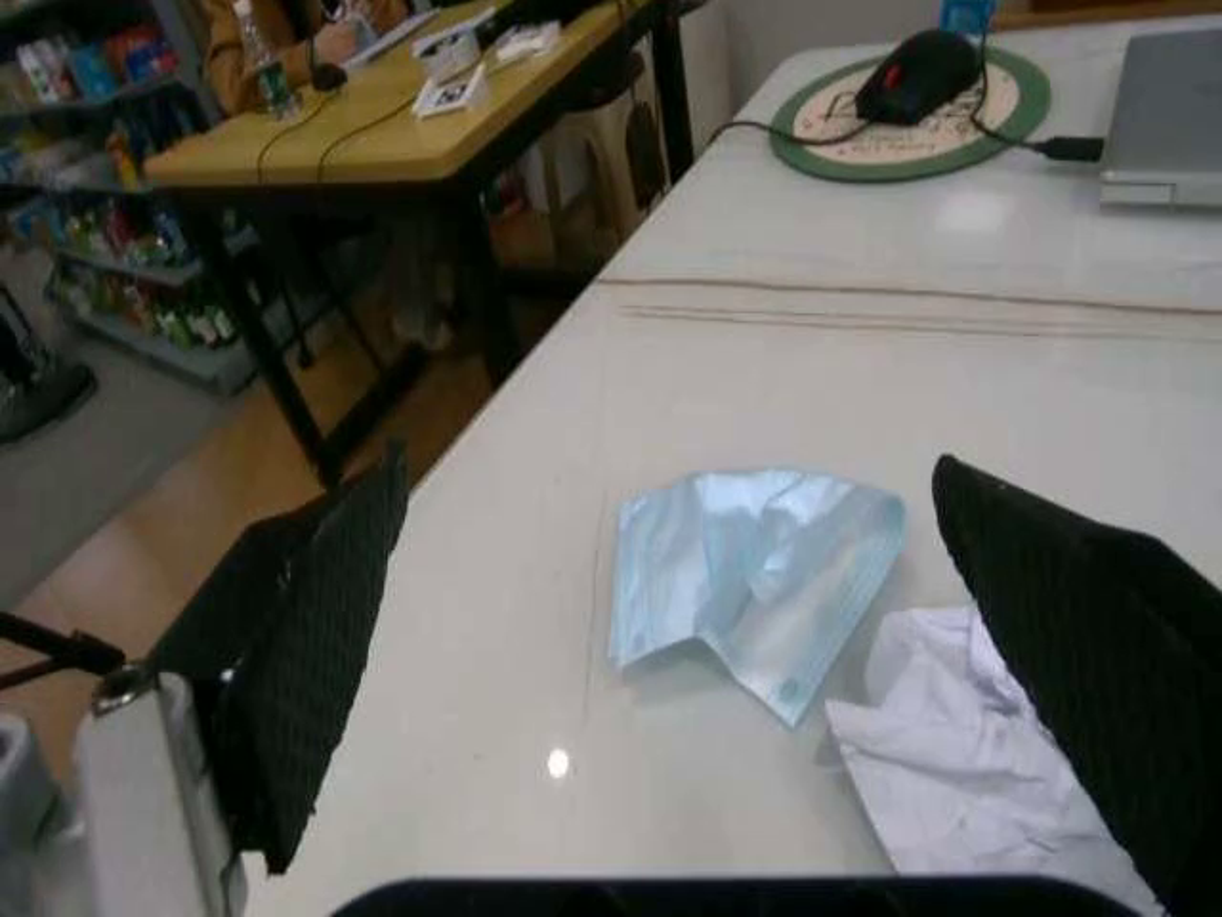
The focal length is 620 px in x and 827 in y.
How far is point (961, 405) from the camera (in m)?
0.32
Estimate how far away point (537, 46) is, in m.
1.10
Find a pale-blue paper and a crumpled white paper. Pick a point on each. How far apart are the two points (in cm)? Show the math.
Pale-blue paper: at (753, 574), depth ≈ 28.5 cm
Crumpled white paper: at (955, 767), depth ≈ 21.9 cm
Gap across the image ≈ 7.2 cm
Depth gap = 28.5 - 21.9 = 6.6 cm
Straight-line distance = sqrt(gap across the image^2 + depth gap^2) = sqrt(7.2^2 + 6.6^2) = 9.8 cm
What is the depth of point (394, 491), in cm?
11.3
